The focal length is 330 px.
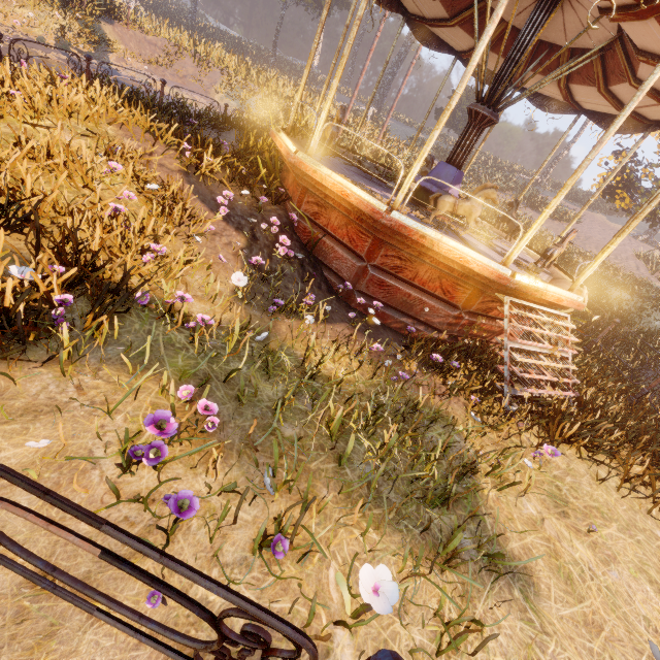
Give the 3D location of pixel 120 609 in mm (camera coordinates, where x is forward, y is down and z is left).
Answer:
(1311, 1112, 833)

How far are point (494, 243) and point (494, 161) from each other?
1639 inches

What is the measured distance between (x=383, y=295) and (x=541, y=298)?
8.73 feet

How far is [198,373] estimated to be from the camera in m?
2.96

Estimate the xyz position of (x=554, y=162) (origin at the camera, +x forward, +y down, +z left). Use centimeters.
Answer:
(3900, -1980, -2651)

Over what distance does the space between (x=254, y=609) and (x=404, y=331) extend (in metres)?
5.18

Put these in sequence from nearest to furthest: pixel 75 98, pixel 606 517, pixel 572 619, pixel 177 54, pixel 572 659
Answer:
pixel 572 659 < pixel 572 619 < pixel 606 517 < pixel 75 98 < pixel 177 54

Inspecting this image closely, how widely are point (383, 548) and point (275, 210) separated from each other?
19.0 ft

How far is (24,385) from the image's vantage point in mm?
2174

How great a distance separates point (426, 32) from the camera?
353 inches

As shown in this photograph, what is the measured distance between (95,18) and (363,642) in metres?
24.2

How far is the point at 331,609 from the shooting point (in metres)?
1.93

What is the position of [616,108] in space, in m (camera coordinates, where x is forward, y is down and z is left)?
(7.20, -4.83, -6.24)

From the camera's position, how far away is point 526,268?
6664 mm

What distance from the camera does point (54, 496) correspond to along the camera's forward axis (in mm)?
1003

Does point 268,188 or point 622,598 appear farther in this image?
point 268,188

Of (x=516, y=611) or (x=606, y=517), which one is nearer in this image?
(x=516, y=611)

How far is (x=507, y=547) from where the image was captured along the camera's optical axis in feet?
9.29

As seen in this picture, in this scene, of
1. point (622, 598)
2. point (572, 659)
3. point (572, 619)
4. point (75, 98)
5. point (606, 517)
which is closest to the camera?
point (572, 659)

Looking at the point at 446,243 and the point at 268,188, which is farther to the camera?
the point at 268,188

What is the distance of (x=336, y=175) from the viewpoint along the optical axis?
514 centimetres

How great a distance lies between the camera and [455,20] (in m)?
7.43

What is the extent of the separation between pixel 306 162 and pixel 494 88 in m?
4.50
